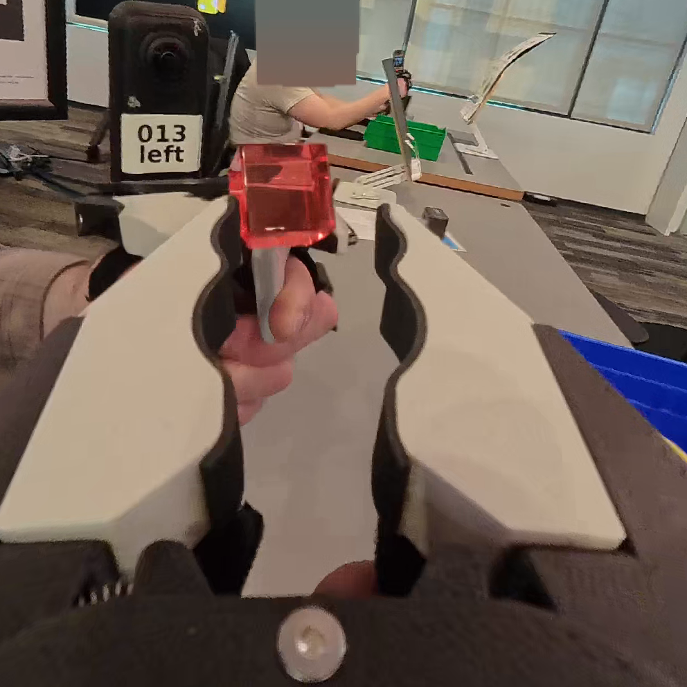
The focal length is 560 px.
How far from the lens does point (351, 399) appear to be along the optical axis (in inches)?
23.05

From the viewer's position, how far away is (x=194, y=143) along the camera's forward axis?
10.59 inches

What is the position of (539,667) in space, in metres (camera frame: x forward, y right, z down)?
(0.054, 0.017, 0.027)

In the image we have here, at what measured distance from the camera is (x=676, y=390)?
22.70 inches

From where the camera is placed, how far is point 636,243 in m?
4.447

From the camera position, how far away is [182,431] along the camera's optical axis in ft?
0.247

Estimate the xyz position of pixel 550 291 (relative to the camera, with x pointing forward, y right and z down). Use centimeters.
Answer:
(114.3, 40.7, -11.2)

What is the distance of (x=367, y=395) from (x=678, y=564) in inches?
20.81

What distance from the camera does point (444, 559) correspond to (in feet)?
0.213

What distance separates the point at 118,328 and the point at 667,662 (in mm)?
80

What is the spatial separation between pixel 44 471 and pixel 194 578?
2.4 centimetres

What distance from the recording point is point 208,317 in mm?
98

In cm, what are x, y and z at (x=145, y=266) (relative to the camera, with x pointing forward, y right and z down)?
(10.3, -3.8, -1.5)

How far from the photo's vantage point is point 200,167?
27.9cm

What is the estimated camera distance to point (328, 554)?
0.421 meters
